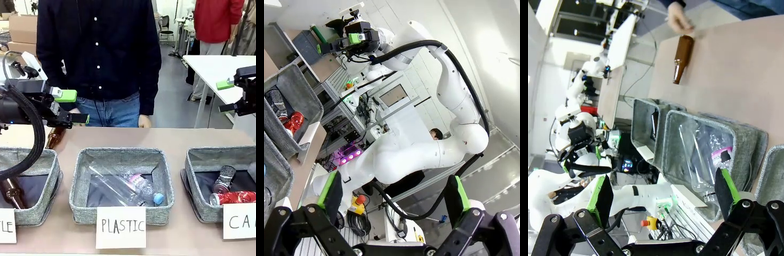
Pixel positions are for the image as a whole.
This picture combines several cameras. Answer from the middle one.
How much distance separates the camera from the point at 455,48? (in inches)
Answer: 82.9
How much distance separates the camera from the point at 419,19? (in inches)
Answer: 80.8
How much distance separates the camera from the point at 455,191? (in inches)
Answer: 4.8
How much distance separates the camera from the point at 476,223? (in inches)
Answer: 3.4
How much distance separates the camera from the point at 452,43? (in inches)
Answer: 82.4
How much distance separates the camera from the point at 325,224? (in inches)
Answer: 3.4
